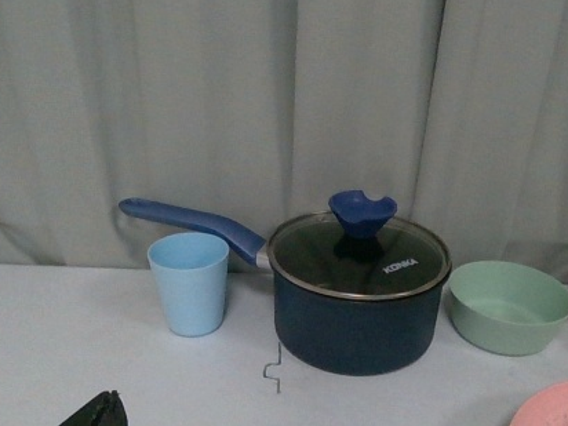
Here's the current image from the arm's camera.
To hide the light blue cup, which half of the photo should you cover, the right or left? left
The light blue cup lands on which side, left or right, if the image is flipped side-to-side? right
